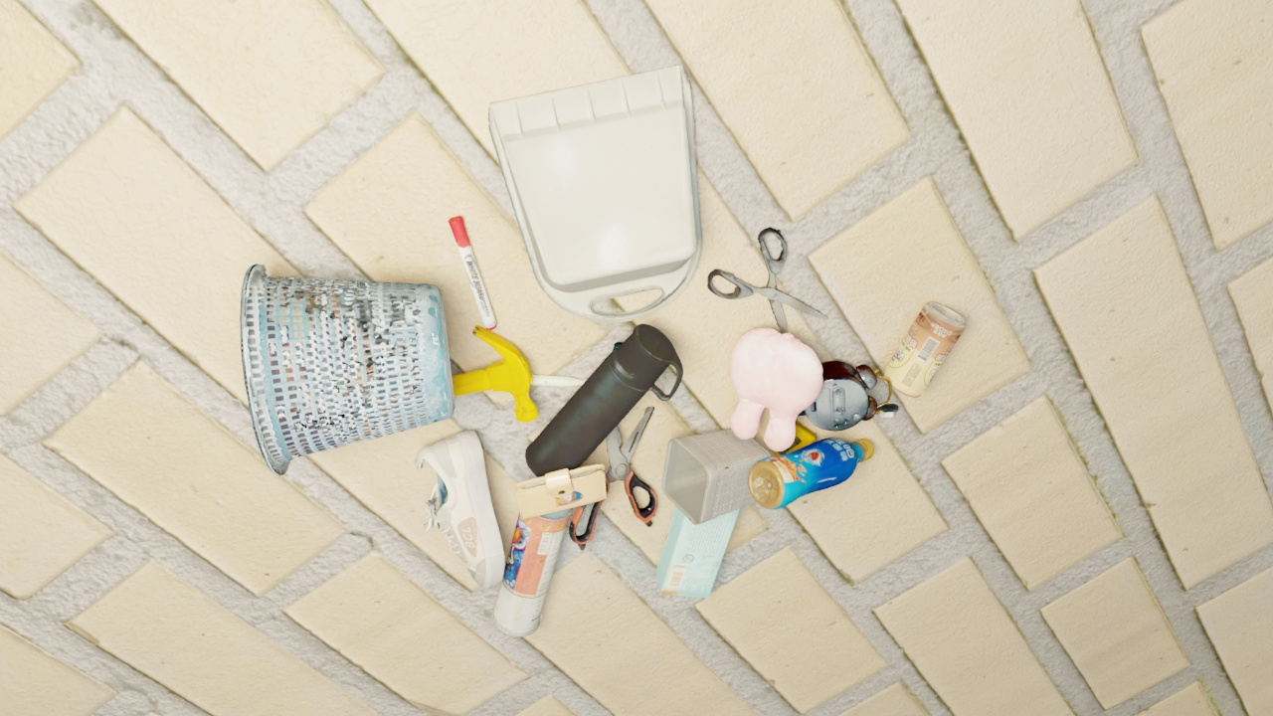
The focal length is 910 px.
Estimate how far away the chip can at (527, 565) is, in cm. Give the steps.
Opposite edges: (546, 515), (509, 635)
True span across the view ≈ 17.4 cm
Span in pixels = √((546 − 509)² + (635 − 515)²) = 126 px
Distance from the camera = focal length × true span ÷ span in pixels = 910 × 17.4 ÷ 126 = 125.7 cm
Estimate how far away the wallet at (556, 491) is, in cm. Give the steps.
Opposite edges: (517, 501), (606, 479)
True span across the view ≈ 11.7 cm
Span in pixels = √((606 − 517)² + (501 − 479)²) = 92 px
Distance from the camera = focal length × true span ÷ span in pixels = 910 × 11.7 ÷ 92 = 115.7 cm
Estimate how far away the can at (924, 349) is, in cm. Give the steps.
Opposite edges: (950, 308), (897, 390)
True span across the view ≈ 12.7 cm
Span in pixels = √((950 − 897)² + (390 − 308)²) = 98 px
Distance from the camera = focal length × true span ÷ span in pixels = 910 × 12.7 ÷ 98 = 117.9 cm
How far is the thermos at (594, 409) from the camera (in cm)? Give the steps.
Opposite edges: (533, 474), (672, 342)
True span across the view ≈ 23.4 cm
Span in pixels = √((672 − 533)² + (474 − 342)²) = 192 px
Distance from the camera = focal length × true span ÷ span in pixels = 910 × 23.4 ÷ 192 = 110.9 cm
